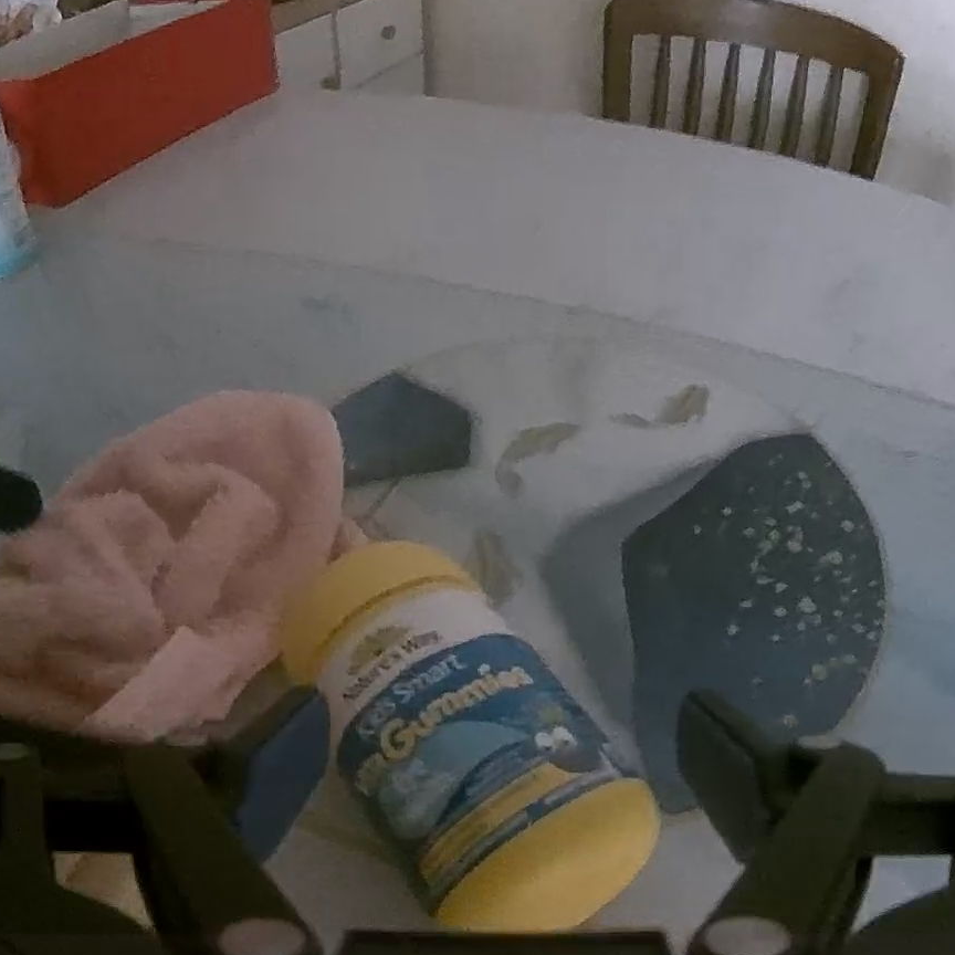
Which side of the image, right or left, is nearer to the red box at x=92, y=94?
Left.
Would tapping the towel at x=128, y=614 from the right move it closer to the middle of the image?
No.
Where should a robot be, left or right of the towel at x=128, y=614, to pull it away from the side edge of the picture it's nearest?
Right.
